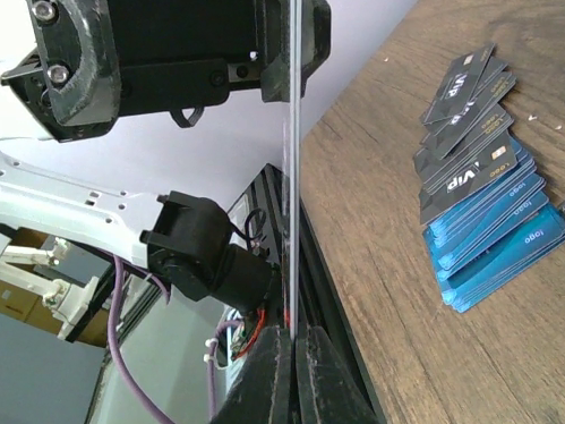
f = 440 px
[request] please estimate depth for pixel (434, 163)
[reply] 38.1 centimetres
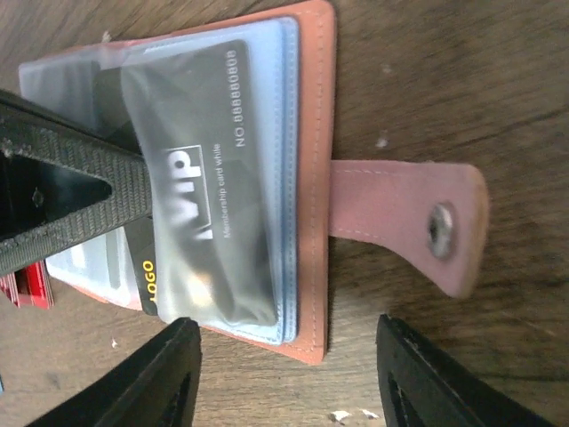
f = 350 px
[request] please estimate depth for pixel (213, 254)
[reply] 11.0 centimetres
